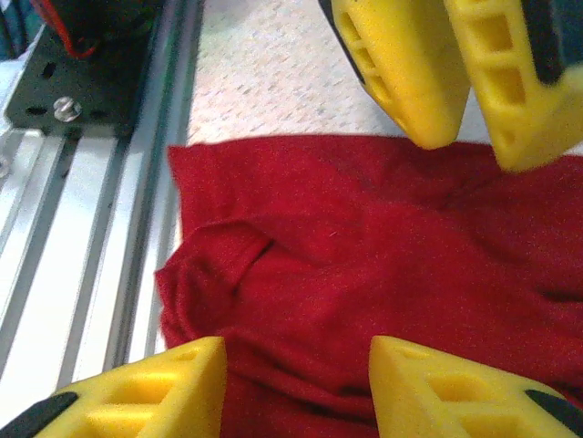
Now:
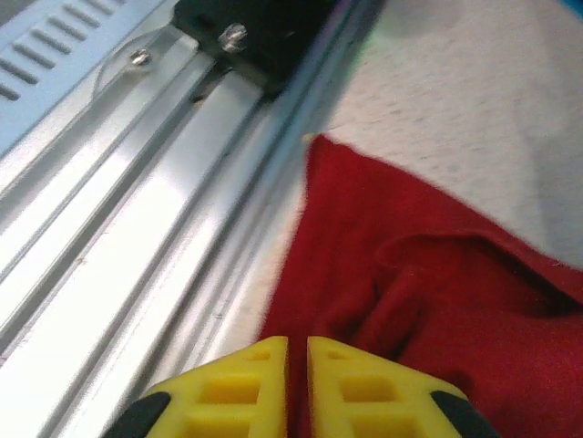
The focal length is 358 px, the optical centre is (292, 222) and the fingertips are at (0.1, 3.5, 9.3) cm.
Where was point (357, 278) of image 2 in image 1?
[251, 250]
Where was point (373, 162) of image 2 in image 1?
[223, 146]
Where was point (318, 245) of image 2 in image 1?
[207, 236]
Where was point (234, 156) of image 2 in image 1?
[113, 203]
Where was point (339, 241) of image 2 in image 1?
[226, 224]
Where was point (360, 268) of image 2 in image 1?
[252, 240]
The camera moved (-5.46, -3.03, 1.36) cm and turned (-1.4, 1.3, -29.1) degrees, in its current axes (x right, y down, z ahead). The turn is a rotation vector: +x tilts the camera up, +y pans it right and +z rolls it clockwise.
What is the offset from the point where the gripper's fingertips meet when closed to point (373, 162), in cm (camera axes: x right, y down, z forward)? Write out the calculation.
Match in image 1: (223, 146)
Lens distortion: small
Corrected for the turn = (223, 146) rotated by (1.4, -1.3, 29.1) degrees = (263, 111)
Parallax in x = 263 − 373 = -110 px
Pixels from centre = 263 − 292 = -29 px
Depth = (focal length × move right − pixels from centre × move ahead) / parallax = (358 × (-5.46) − (-29) × 1.36) / (-110) = (-1954.68 − (-39.44)) / (-110) = -1915.24 / (-110) = 17.4 cm
Right of the camera = (x − centre x) × depth / focal length = (373 − 292) × 17.4 / 358 = 3.9 cm
Down from the camera = (y − centre y) × depth / focal length = (162 − 222) × 17.4 / 358 = -2.9 cm
From the fingertips = (right, down, depth) − fingertips = (3.9, -2.9, 17.4) − (0.1, 3.5, 9.3) = (3.8, -6.4, 8.1) cm
Between the fingers? no
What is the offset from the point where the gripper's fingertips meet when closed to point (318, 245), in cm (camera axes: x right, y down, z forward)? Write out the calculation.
Match in image 1: (207, 236)
Lens distortion: small
Corrected for the turn = (207, 236) rotated by (1.4, -1.3, 29.1) degrees = (205, 182)
Parallax in x = 205 − 318 = -113 px
Pixels from centre = 205 − 292 = -87 px
Depth = (focal length × move right − pixels from centre × move ahead) / parallax = (358 × (-5.46) − (-87) × 1.36) / (-113) = (-1954.68 − (-118.32)) / (-113) = -1836.36 / (-113) = 16.3 cm
Right of the camera = (x − centre x) × depth / focal length = (318 − 292) × 16.3 / 358 = 1.2 cm
Down from the camera = (y − centre y) × depth / focal length = (245 − 222) × 16.3 / 358 = 1.0 cm
From the fingertips = (right, down, depth) − fingertips = (1.2, 1.0, 16.3) − (0.1, 3.5, 9.3) = (1.1, -2.5, 7.0) cm
Between the fingers? no
